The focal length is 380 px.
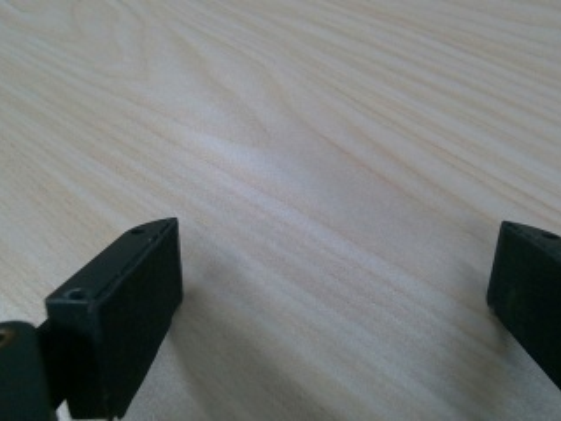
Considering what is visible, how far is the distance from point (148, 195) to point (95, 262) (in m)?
0.054

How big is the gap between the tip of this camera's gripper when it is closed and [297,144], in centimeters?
3.3

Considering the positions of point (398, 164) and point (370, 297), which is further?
point (398, 164)

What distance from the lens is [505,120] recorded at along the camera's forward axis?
0.128 metres

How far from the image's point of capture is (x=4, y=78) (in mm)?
146

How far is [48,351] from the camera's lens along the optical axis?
0.058 meters

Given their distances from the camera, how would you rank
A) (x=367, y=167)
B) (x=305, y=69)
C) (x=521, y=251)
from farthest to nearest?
(x=305, y=69)
(x=367, y=167)
(x=521, y=251)

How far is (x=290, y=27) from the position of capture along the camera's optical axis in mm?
155

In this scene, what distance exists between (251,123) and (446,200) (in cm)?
6.8

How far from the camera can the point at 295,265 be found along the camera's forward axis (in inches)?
4.18

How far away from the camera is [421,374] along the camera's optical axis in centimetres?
9.1

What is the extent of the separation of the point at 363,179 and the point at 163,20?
0.360 feet

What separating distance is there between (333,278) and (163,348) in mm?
48

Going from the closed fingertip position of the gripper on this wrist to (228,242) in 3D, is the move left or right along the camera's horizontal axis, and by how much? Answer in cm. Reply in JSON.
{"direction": "left", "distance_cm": 2.9}

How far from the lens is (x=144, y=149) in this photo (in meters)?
0.128

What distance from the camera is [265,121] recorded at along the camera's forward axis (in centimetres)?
13.2

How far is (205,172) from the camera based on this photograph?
0.402 feet

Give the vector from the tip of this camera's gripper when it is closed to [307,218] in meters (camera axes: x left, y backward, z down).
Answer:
(0.006, -0.001, -0.004)

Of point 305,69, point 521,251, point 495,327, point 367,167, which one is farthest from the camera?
point 305,69

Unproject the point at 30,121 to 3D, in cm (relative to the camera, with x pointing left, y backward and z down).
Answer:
(8.6, -13.5, -3.1)

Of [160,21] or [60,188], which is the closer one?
[60,188]

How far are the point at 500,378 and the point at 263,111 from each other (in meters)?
0.106

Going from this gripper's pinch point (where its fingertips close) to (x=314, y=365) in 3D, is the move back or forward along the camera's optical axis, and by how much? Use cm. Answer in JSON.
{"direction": "back", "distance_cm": 1.8}

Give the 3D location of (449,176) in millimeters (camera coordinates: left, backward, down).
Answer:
(-54, -118, -11)

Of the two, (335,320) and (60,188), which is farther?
(60,188)

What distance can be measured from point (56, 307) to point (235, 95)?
99 millimetres

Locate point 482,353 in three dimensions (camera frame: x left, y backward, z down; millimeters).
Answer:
(-51, -93, 36)
